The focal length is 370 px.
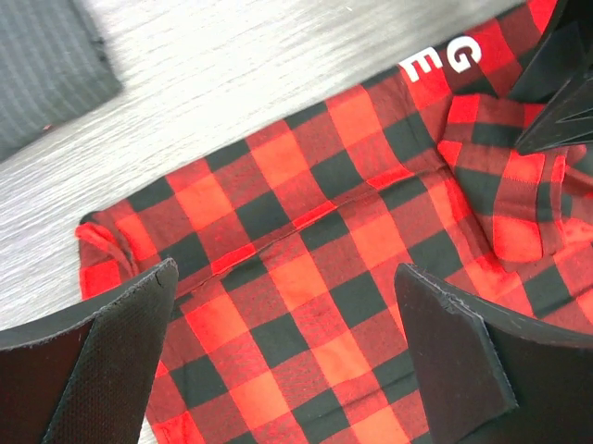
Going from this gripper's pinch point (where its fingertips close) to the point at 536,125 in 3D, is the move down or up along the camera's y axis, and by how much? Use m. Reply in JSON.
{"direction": "up", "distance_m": 0.091}

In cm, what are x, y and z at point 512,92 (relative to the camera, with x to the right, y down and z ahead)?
(18.4, -11.2, 30.7)

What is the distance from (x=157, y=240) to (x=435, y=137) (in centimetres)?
27.3

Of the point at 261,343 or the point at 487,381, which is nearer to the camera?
the point at 487,381

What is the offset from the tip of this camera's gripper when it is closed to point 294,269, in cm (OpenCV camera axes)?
(0.1, 2.3, 17.7)

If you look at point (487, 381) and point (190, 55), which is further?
point (190, 55)

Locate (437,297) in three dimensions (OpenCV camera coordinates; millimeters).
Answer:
(41, 22, 107)

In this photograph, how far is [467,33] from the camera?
34.3cm

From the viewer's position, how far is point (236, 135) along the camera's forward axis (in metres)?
0.342

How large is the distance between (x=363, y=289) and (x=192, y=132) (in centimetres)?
21.6

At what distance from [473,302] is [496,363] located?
0.079 feet

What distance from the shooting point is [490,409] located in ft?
0.263

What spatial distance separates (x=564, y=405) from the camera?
61 millimetres

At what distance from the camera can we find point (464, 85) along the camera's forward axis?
33.9 cm

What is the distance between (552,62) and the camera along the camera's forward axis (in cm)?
27.9

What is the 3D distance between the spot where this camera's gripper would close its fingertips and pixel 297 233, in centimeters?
17.9

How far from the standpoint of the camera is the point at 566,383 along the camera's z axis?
59mm

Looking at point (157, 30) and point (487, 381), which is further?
point (157, 30)

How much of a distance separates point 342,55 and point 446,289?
11.94 inches

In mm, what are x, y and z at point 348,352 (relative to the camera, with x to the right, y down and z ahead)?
(46, 115, 325)

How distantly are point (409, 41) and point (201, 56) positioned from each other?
0.666 ft

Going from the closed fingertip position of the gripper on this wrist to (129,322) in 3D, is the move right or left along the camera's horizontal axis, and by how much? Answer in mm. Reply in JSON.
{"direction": "left", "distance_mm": 45}

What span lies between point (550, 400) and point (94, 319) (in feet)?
0.317

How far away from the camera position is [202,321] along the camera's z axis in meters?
0.317

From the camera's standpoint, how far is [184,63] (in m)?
0.347
